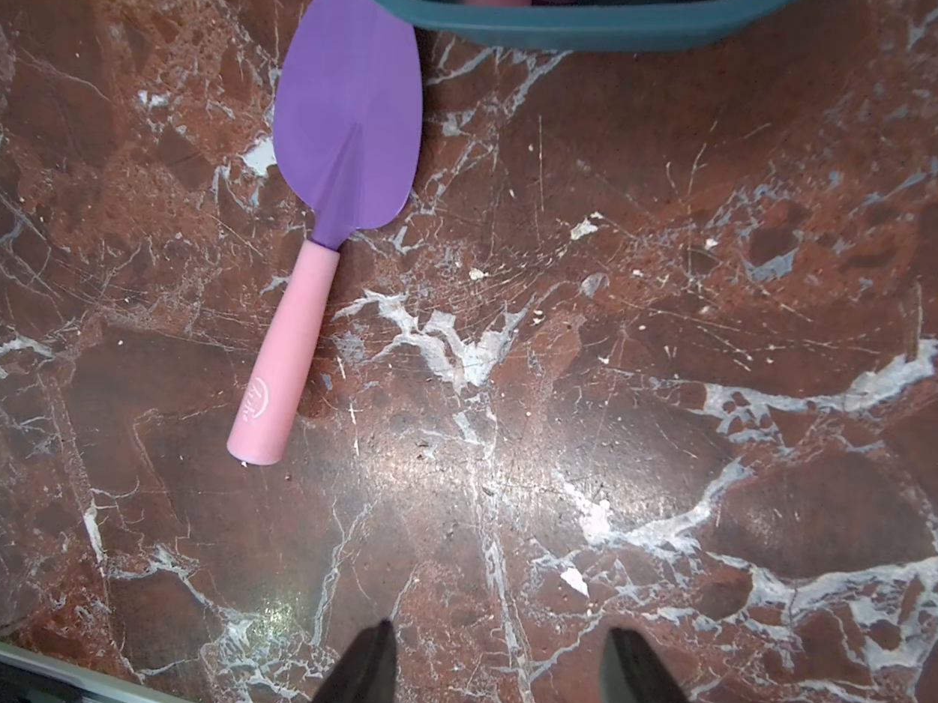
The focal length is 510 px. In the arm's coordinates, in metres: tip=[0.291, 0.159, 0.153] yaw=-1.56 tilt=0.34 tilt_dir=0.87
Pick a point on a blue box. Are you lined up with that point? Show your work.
Blue box: at (610, 18)
Where the gripper would land: (583, 400)
Gap right in the picture ≈ 0.009 m
Gap up in the picture ≈ 0.123 m
Picture right, in the arm's axes = (cos(yaw), sin(yaw)) = (cos(-1.56), sin(-1.56)) = (0.011, -1.000)
Picture up, in the arm's axes = (-sin(yaw), cos(yaw)) = (1.000, 0.011)
Move = gap right * picture right + gap up * picture up = 0.009 * (0.011, -1.000) + 0.123 * (1.000, 0.011) = (0.123, -0.008) m
Target = tip + move = (0.291, 0.159) + (0.123, -0.008) = (0.414, 0.151) m
Distance to move = sqrt(0.123^2 + (-0.008)^2) = 0.123 m
Lined up (within 0.02 m)? 0.123 >= 0.02, so no
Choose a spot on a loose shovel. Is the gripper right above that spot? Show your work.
Loose shovel: at (349, 127)
Where the gripper would land: (583, 400)
Gap right in the picture ≈ -0.107 m
Gap up in the picture ≈ 0.111 m
Picture right, in the arm's axes = (cos(yaw), sin(yaw)) = (cos(-1.56), sin(-1.56)) = (0.011, -1.000)
Picture up, in the arm's axes = (-sin(yaw), cos(yaw)) = (1.000, 0.011)
Move = gap right * picture right + gap up * picture up = -0.107 * (0.011, -1.000) + 0.111 * (1.000, 0.011) = (0.110, 0.108) m
Target = tip + move = (0.291, 0.159) + (0.110, 0.108) = (0.401, 0.267) m
Distance to move = sqrt(0.110^2 + 0.108^2) = 0.154 m
Lined up (within 0.02 m)? 0.154 >= 0.02, so no
